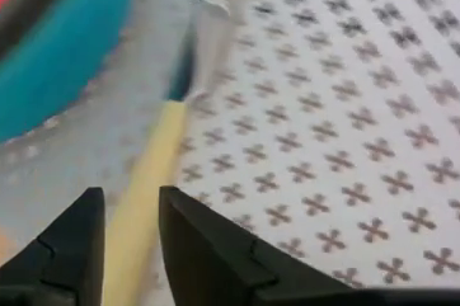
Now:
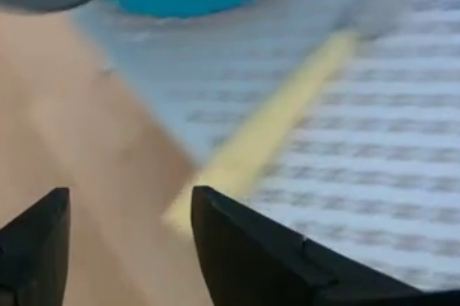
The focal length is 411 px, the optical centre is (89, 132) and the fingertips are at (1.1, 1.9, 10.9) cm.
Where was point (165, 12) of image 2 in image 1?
[2, 137]
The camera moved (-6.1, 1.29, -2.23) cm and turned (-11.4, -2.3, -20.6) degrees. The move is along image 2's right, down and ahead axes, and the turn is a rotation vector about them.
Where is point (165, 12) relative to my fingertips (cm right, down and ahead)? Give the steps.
In image 1: (2, 137)
Lens distortion: small
With the camera's turn undone = (2, 137) rotated by (11.4, 2.3, 20.6) degrees = (35, 28)
Parallax in x = 35 - 165 = -130 px
Pixels from centre = 35 - 89 = -54 px
Depth = (focal length × move right - pixels from centre × move ahead) / parallax = (411 × (-6.1) - (-54) × (-2.23)) / (-130) = (-2507.1 - 120.42) / (-130) = -2627.52 / (-130) = 20.2 cm
Right of the camera = (x - centre x) × depth / focal length = (165 - 89) × 20.2 / 411 = 3.7 cm
Down from the camera = (y - centre y) × depth / focal length = (12 - 132) × 20.2 / 411 = -5.9 cm
From the fingertips = (right, down, depth) - fingertips = (3.7, -5.9, 20.2) - (1.1, 1.9, 10.9) = (2.6, -7.8, 9.3) cm
Between the fingers? no
